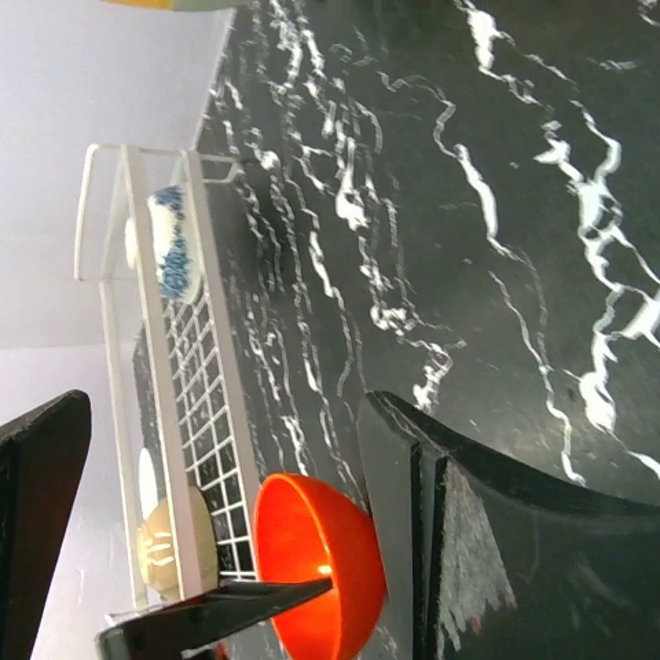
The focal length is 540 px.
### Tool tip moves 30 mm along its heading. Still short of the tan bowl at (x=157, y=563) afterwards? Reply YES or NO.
YES

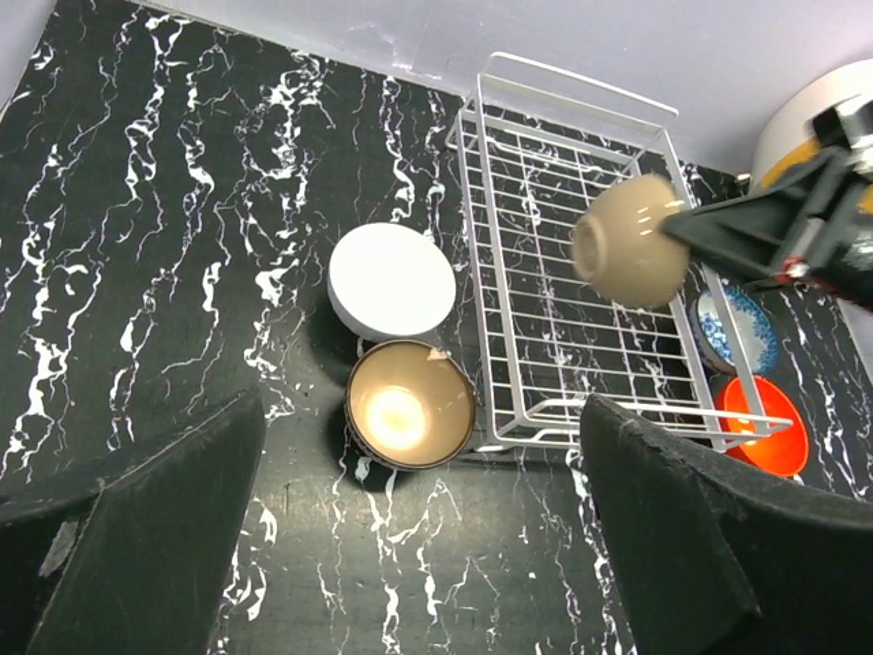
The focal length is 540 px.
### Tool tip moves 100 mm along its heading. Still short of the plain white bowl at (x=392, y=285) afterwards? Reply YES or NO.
YES

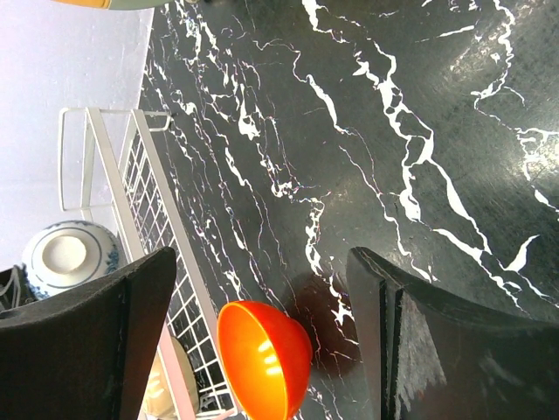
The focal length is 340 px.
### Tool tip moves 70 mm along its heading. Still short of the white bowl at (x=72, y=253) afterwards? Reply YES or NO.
YES

